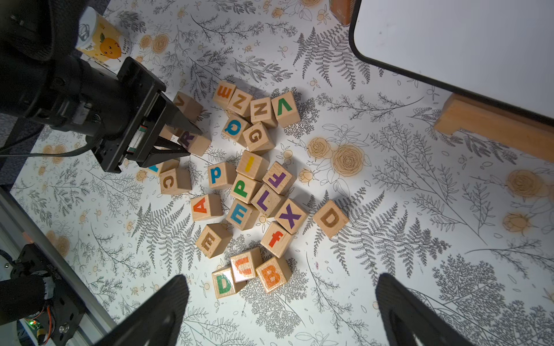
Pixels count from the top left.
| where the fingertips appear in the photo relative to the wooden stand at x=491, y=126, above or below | below |
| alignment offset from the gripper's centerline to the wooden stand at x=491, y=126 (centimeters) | 18.5 right, 4.7 up |
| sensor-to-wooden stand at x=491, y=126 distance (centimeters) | 17.0 |
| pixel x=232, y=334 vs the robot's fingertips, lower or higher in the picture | lower |
